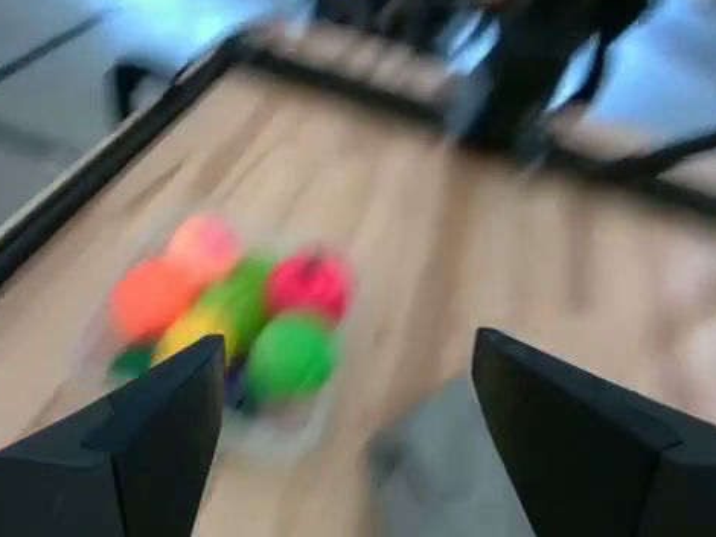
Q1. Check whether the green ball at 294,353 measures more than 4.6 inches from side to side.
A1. No.

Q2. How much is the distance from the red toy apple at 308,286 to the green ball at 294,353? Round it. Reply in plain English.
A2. Straight line: 2 inches.

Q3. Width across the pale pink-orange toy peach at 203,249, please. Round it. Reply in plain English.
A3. Somewhere near 2 inches.

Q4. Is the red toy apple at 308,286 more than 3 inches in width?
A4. No.

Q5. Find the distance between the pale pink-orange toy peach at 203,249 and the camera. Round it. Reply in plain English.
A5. About 14 inches.

